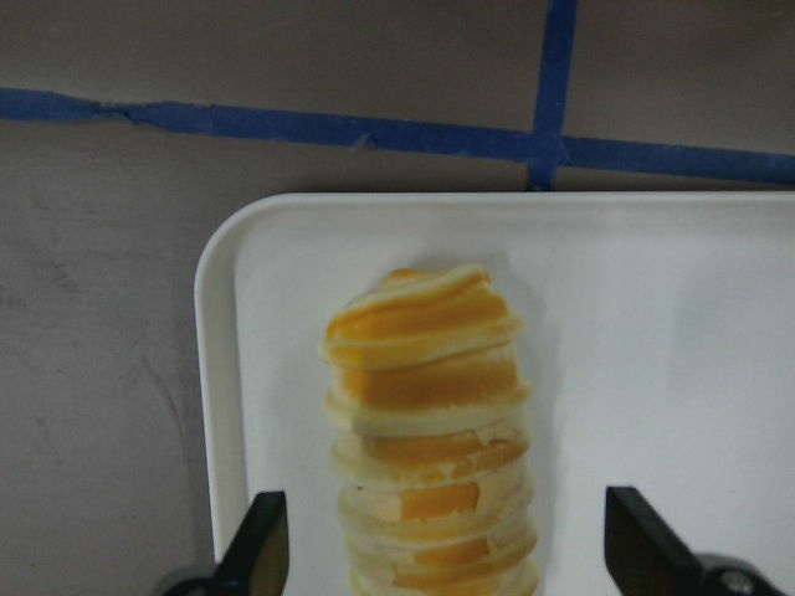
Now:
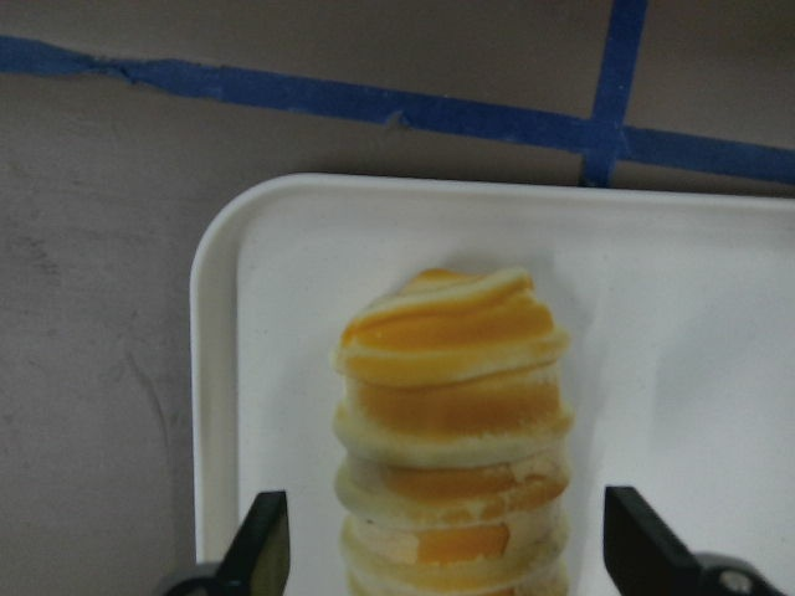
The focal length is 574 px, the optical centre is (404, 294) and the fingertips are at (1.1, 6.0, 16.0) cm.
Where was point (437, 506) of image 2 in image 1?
[415, 469]
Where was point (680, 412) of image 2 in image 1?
[630, 383]
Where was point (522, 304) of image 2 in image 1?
[478, 294]
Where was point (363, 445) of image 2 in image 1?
[349, 422]
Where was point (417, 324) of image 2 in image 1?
[389, 316]
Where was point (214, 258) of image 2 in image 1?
[213, 271]
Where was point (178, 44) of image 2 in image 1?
[172, 88]
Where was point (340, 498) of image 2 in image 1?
[334, 471]
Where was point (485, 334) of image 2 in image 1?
[447, 321]
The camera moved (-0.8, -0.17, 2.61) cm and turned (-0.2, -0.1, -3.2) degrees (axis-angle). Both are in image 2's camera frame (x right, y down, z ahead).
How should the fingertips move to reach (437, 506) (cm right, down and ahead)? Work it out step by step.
Same point in image 1: (415, 469)
Lens distortion: small
With the camera's turn undone = (415, 469) rotated by (0.2, 0.1, 3.2) degrees = (406, 467)
Disparity in y = 467 - 506 = -39 px
Pixels from centre = 467 - 294 = 173 px
Depth = (focal length · move down - pixels from centre · move ahead) / disparity = (574 · (-0.17) - 173 · 2.61) / (-39) = (-97.58 - 451.53) / (-39) = -549.11 / (-39) = 14.1 cm
Right of the camera = (x - centre x) · depth / focal length = (437 - 404) · 14.1 / 574 = 0.8 cm
Down from the camera = (y - centre y) · depth / focal length = (506 - 294) · 14.1 / 574 = 5.2 cm
Offset = (right, down, depth) - fingertips = (0.8, 5.2, 14.1) - (1.1, 6.0, 16.0) = (-0.3, -0.8, -1.9) cm
Would the fingertips close on that exact spot? yes
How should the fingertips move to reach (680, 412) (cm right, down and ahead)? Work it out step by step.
Same point in image 1: (630, 383)
Lens distortion: small
With the camera's turn undone = (630, 383) rotated by (0.2, 0.1, 3.2) degrees = (626, 394)
Disparity in x = 626 - 680 = -54 px
Pixels from centre = 626 - 404 = 222 px
Depth = (focal length · move right - pixels from centre · move ahead) / disparity = (574 · (-0.8) - 222 · 2.61) / (-54) = (-459.2 - 579.42) / (-54) = -1038.62 / (-54) = 19.2 cm
Right of the camera = (x - centre x) · depth / focal length = (680 - 404) · 19.2 / 574 = 9.2 cm
Down from the camera = (y - centre y) · depth / focal length = (412 - 294) · 19.2 / 574 = 3.9 cm
Offset = (right, down, depth) - fingertips = (9.2, 3.9, 19.2) - (1.1, 6.0, 16.0) = (8.1, -2.1, 3.2) cm
Would the fingertips close on that exact spot? no
